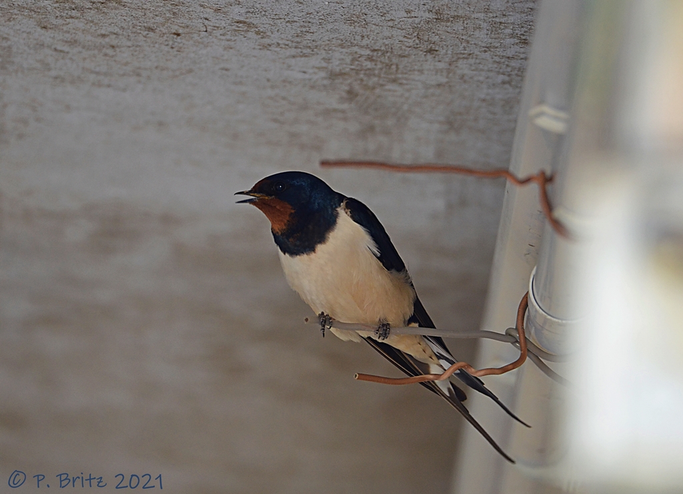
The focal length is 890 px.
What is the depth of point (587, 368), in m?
0.355
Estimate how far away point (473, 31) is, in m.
0.464
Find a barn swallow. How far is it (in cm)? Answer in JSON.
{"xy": [357, 278], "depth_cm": 41.4}
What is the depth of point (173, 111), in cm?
55.7
